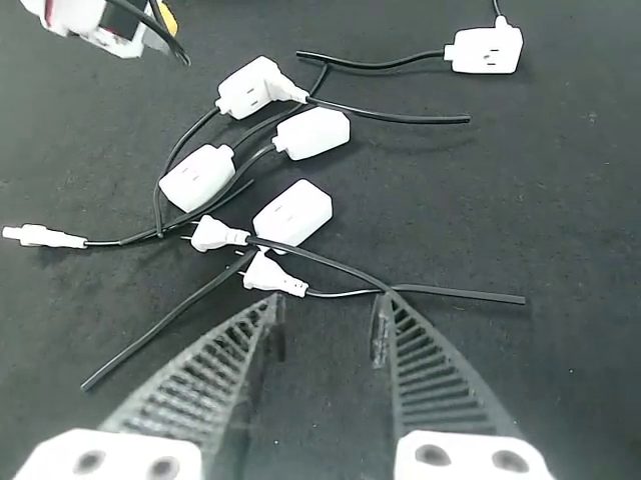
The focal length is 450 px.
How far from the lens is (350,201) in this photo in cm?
31.3

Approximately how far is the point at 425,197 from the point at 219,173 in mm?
144

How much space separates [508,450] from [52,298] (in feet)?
0.990

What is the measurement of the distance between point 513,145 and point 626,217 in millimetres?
84

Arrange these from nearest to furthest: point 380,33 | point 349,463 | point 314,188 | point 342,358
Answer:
point 349,463 → point 342,358 → point 314,188 → point 380,33

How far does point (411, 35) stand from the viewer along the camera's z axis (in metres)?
0.395

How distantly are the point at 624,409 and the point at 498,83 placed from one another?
0.241 meters

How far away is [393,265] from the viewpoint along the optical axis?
11.17 inches

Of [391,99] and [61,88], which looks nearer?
[391,99]

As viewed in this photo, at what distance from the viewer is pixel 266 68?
355 mm

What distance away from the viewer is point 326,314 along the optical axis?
272 millimetres

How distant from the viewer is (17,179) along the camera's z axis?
359 millimetres

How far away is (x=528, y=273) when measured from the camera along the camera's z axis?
270mm

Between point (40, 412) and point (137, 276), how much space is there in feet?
0.308

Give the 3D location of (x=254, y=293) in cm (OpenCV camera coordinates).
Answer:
(-3.8, 3.7, 28.4)

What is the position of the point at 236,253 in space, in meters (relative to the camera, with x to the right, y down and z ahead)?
(-0.052, 0.013, 0.300)

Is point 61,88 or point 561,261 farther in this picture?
point 61,88

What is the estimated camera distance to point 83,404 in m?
0.263

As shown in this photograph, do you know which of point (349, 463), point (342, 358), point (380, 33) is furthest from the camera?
point (380, 33)

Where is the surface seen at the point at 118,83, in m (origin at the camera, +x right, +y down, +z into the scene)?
(-0.176, -0.136, 0.410)

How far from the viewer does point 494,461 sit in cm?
7.8

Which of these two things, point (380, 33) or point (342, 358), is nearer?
point (342, 358)

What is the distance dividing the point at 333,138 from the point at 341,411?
0.619 ft
